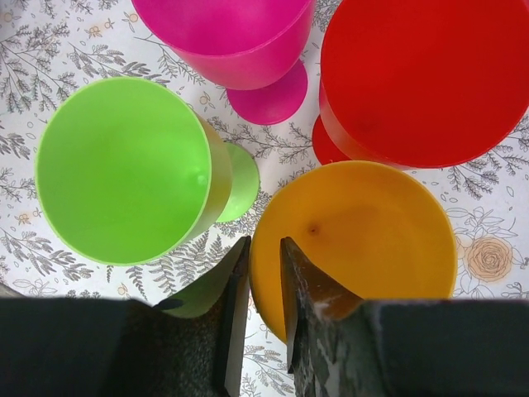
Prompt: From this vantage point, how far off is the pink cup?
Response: Roughly 6.1 inches

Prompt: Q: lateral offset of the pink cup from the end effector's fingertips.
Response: 0.2 inches to the left

